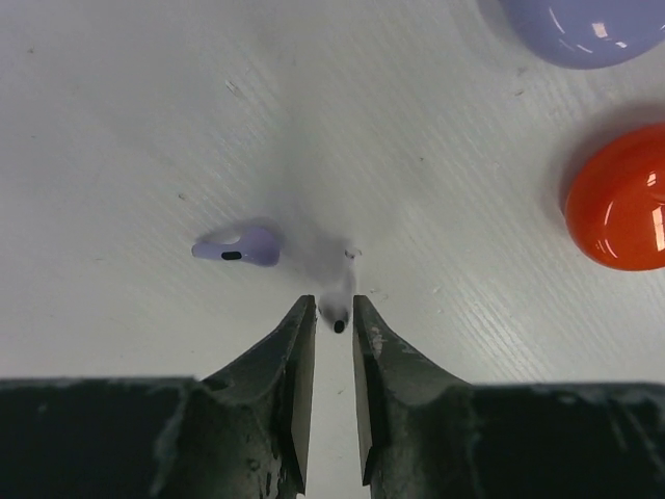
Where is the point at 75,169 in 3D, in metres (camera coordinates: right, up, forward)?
(-0.090, 0.027, 0.137)

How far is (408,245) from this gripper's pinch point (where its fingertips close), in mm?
35

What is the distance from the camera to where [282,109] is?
125 millimetres

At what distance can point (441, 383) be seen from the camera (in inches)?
2.82

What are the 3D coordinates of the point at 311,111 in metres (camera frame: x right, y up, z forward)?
(-0.009, 0.042, 0.125)

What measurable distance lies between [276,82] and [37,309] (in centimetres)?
14.7

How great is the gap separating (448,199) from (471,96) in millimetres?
35

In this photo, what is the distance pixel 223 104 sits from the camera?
12.4 cm

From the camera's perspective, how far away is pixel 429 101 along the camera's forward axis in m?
0.122

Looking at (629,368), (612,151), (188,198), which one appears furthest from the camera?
(629,368)

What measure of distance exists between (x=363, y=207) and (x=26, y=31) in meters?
0.112

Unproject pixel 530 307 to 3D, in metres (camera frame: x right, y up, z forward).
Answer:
(0.080, -0.024, 0.169)

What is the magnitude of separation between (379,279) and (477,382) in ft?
0.270

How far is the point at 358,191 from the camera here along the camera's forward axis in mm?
140

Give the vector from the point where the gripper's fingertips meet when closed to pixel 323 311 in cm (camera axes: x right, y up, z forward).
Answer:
(-0.4, -0.7, 2.3)

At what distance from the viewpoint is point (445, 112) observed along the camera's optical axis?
4.88 inches

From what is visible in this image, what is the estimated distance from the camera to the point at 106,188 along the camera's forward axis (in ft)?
0.463

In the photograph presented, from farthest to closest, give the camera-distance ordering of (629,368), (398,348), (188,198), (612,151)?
1. (629,368)
2. (188,198)
3. (612,151)
4. (398,348)

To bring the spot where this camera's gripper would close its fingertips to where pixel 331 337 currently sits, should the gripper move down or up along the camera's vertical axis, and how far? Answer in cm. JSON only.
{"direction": "down", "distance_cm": 2.0}

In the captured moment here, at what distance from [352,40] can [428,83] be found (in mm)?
25

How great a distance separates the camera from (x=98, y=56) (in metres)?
0.117

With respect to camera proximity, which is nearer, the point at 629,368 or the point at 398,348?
the point at 398,348

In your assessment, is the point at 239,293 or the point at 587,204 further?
the point at 239,293

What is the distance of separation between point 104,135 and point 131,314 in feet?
0.266

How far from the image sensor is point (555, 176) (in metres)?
0.135

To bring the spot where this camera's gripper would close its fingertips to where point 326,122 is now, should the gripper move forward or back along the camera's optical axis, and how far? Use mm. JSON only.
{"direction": "back", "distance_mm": 23}

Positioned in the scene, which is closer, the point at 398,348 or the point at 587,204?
the point at 398,348
